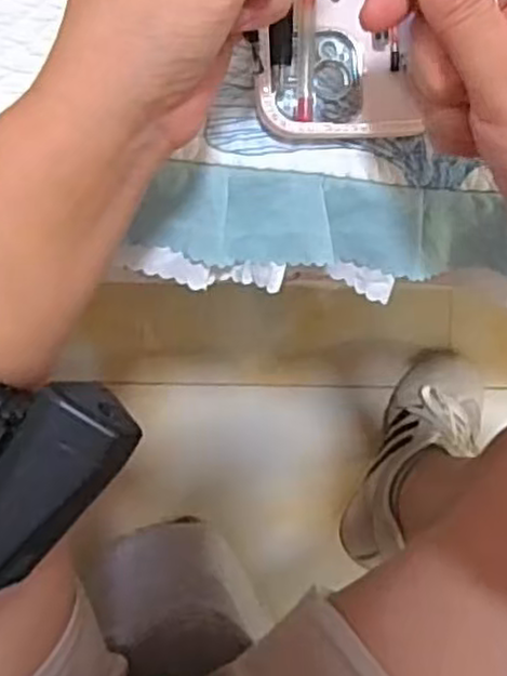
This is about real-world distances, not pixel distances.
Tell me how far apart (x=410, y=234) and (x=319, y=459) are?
52.9cm

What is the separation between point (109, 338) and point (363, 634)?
44.2 centimetres

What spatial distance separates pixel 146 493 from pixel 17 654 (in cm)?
43.5

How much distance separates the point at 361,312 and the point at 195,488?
0.842 ft

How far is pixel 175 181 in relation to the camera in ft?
1.096

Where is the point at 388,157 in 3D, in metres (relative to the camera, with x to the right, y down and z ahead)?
(0.064, -0.085, 0.340)

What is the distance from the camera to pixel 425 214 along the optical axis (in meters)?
0.349

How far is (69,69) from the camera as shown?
221mm

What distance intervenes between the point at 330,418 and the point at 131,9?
673mm

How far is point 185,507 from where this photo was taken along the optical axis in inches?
33.02

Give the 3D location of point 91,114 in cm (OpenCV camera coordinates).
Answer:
(-4.8, -6.8, 22.0)

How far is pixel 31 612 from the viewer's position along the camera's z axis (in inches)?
15.90

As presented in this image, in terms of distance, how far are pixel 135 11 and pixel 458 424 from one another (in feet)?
2.078

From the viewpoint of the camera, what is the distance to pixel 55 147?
0.734 feet

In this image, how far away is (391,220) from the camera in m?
0.345

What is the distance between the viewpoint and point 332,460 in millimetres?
849

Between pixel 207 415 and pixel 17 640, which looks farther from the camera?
pixel 207 415

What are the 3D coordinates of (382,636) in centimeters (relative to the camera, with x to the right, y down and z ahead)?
(7.3, 16.0, 45.1)

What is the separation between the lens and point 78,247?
25.2 cm
